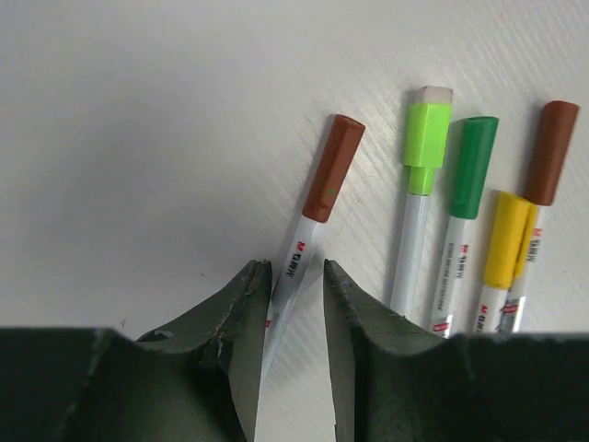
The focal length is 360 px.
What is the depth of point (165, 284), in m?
0.149
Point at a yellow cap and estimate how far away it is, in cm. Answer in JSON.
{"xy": [516, 212], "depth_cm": 14.9}
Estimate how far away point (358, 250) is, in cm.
15.4
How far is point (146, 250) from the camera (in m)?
0.145
